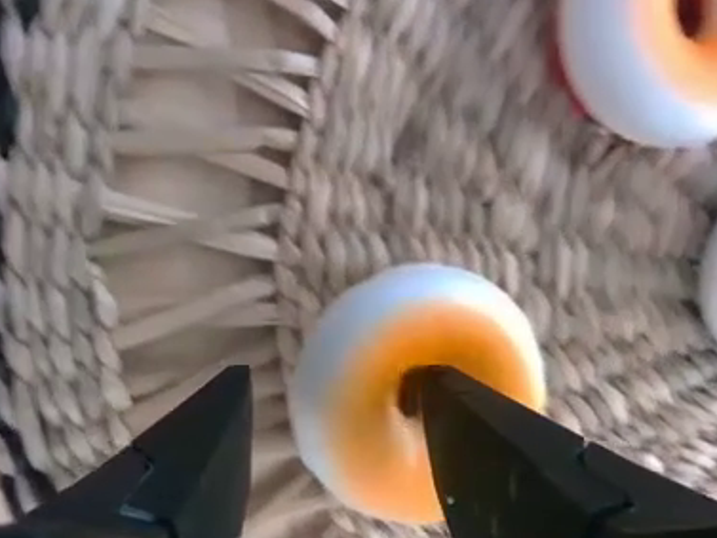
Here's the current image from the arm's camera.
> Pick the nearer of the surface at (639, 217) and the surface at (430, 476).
the surface at (430, 476)
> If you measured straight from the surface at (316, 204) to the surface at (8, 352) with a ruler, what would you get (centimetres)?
around 6.4 centimeters
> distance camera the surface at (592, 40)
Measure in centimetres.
around 11.3 centimeters
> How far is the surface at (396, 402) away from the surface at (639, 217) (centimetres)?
around 6.9 centimeters
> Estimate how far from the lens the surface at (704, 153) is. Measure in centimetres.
around 14.1 centimeters
